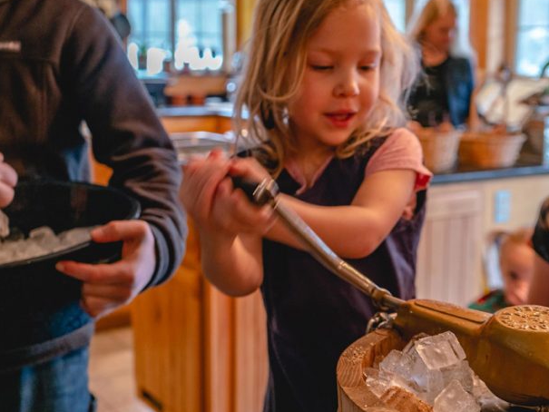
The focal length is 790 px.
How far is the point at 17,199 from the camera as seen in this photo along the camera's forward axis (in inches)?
47.8

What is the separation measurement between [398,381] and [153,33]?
8.70 metres

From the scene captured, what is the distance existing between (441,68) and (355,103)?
2609 mm

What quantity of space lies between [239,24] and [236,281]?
8.54 m

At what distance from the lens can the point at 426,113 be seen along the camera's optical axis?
3.34m

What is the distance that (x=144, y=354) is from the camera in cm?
297

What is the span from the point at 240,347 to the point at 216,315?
139 millimetres

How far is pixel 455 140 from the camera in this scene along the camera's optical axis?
9.69 feet

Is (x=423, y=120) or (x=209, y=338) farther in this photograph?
(x=423, y=120)

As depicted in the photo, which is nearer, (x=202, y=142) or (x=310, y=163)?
(x=310, y=163)

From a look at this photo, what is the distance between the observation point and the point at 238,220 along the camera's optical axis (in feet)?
2.78

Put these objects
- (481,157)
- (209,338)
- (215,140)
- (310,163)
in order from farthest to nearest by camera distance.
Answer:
(215,140)
(481,157)
(209,338)
(310,163)

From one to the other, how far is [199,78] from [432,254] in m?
6.44

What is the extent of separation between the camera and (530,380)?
63 cm

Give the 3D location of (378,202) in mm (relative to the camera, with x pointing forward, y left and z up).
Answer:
(1035, -138, 4)

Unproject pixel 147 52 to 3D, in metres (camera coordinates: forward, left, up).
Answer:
(9.01, 1.43, 1.74)

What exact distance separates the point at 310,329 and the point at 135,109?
0.46 m

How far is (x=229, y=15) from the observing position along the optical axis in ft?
30.5

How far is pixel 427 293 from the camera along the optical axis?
3.00m

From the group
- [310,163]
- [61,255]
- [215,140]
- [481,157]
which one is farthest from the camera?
[215,140]

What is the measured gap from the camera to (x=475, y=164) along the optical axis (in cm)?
313

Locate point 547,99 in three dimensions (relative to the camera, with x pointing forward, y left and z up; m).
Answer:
(3.28, -1.16, 0.45)

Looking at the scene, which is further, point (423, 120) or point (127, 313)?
point (127, 313)
